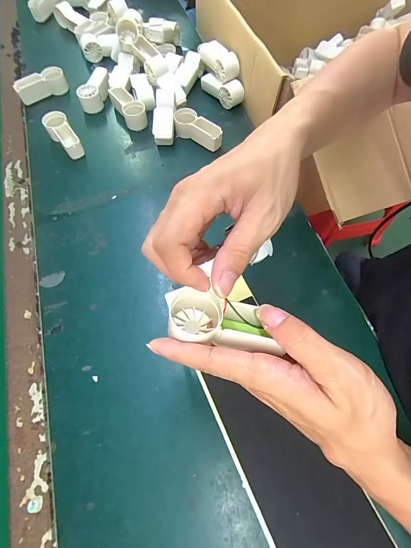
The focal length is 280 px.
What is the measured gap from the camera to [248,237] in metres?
0.185

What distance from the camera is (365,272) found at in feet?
1.601

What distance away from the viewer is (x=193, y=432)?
1.024 feet

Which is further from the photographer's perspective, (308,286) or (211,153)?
(211,153)

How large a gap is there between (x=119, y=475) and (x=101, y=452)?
30 mm

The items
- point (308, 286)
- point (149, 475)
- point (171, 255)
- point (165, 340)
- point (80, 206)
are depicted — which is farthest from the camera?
point (80, 206)

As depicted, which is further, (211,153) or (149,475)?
(211,153)

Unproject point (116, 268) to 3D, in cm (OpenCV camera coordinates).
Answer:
(-12.2, -0.9, 38.7)

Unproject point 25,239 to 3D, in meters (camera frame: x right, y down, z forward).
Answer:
(-0.263, -0.051, 0.407)

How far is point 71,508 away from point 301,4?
1272 millimetres

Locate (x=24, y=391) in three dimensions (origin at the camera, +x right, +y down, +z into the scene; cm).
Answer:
(-20.8, 13.5, 32.3)

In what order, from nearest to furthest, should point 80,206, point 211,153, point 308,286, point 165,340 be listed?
1. point 165,340
2. point 308,286
3. point 80,206
4. point 211,153

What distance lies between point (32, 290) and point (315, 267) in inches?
15.27

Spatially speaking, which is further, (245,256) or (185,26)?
(185,26)

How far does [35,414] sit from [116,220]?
10.50 inches

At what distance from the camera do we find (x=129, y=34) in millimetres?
535

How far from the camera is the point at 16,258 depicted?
392 mm

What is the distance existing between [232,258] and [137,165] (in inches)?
14.28

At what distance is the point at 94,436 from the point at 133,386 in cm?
6.3

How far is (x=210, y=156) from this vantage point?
0.483m

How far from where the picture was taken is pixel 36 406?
317mm

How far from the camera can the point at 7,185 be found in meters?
0.450

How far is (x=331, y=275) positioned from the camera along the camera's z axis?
0.384 meters
